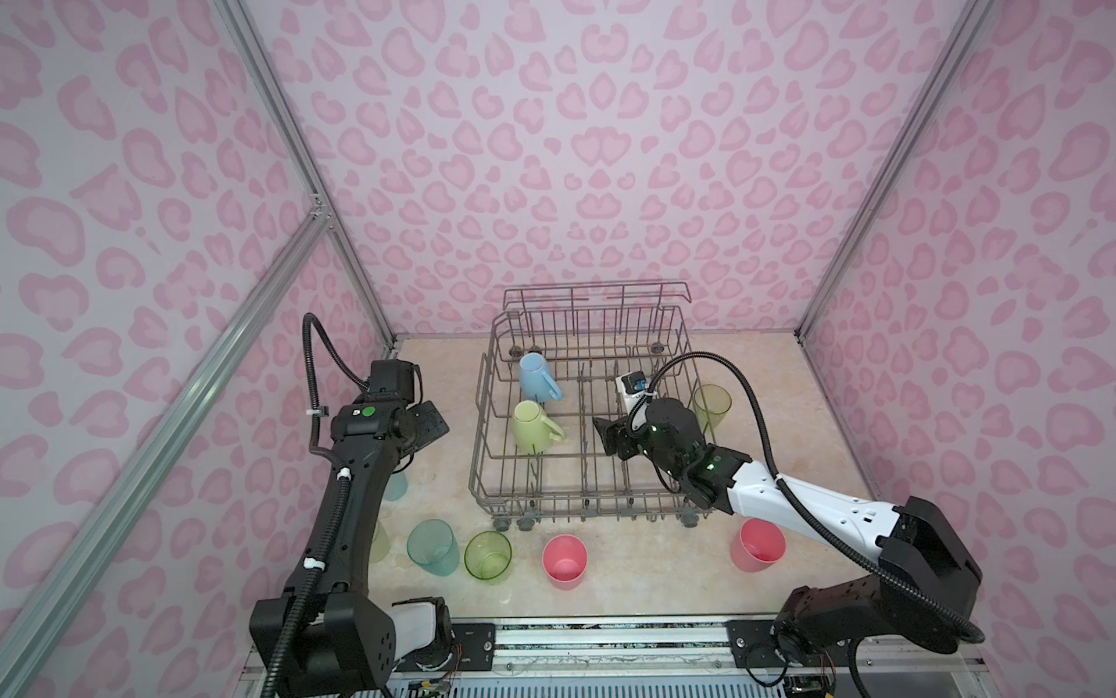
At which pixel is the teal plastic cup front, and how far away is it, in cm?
(433, 547), 77.7 cm
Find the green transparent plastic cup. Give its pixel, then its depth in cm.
(488, 554), 84.5 cm
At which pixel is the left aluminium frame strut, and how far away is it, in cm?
(147, 460), 54.4 cm
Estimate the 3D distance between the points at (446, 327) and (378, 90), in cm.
58.7
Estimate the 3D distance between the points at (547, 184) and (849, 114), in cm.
60.6
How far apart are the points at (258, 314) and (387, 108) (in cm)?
45.1
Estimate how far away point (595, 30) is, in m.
0.748
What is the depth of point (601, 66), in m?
0.784
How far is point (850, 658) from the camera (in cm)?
73.3
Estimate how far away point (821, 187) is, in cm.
94.3
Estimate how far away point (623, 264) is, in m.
1.093
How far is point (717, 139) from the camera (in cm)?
88.1
